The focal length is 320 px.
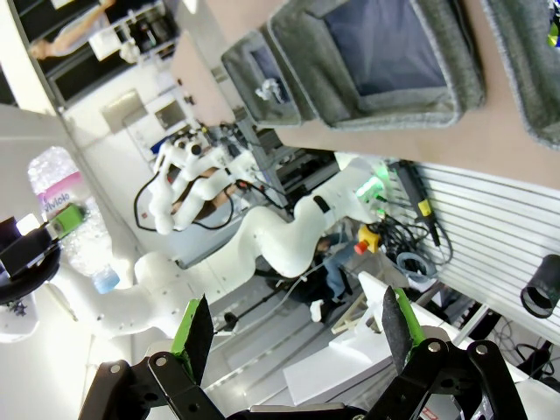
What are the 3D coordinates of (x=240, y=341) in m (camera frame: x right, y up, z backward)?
(-0.540, -1.733, -4.246)

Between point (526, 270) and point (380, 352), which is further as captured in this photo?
point (380, 352)

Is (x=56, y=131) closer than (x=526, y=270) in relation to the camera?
No

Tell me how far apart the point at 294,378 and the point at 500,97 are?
1104 millimetres

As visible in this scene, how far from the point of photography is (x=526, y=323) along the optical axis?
0.61m

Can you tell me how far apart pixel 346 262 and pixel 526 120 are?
3.45m

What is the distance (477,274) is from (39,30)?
5749mm

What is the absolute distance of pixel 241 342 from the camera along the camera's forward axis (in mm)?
4229

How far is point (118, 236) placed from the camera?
5.05 metres

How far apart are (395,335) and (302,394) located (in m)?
0.95

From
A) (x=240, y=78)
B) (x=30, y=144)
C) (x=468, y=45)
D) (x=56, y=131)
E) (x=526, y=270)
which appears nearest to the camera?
(x=468, y=45)

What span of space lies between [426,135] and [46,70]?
6.41 meters

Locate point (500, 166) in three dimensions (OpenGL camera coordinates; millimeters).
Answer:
(291, 67, -347)

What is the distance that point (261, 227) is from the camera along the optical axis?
835 mm

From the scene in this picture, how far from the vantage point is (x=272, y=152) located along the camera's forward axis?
1962 mm

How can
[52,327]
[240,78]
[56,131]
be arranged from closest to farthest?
[240,78], [52,327], [56,131]

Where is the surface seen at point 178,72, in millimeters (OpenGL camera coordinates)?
(-773, 1128, -2227)

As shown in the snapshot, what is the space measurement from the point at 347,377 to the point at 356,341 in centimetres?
22.2

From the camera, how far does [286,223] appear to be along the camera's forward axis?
0.84m

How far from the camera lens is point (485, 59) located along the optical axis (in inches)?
10.77

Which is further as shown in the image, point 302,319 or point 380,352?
point 302,319

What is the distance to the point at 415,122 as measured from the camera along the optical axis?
355mm

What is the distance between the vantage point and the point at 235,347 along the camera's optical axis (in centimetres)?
418.0
